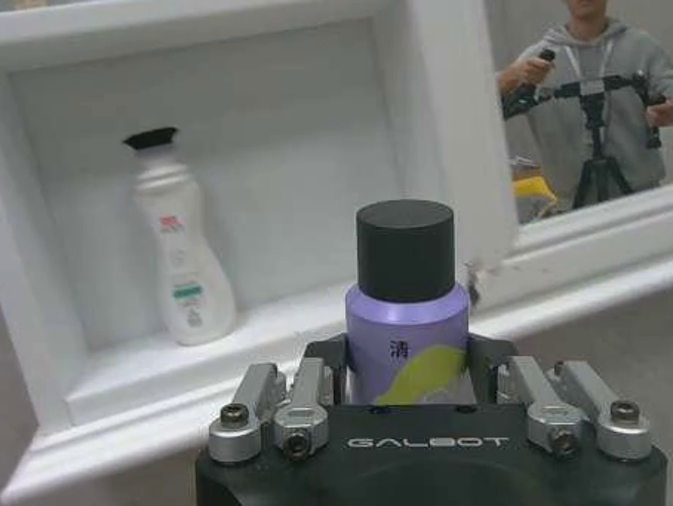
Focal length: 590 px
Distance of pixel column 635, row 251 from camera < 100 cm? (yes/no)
Yes.
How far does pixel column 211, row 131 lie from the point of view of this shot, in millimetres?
It's roughly 441 mm from the lens.
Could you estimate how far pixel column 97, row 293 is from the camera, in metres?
That's 0.438 m.
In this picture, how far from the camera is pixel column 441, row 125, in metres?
The depth is 0.374 m.
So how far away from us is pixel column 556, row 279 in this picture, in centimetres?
I'd say 40.1 cm.
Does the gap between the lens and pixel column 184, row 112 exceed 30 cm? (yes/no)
Yes.
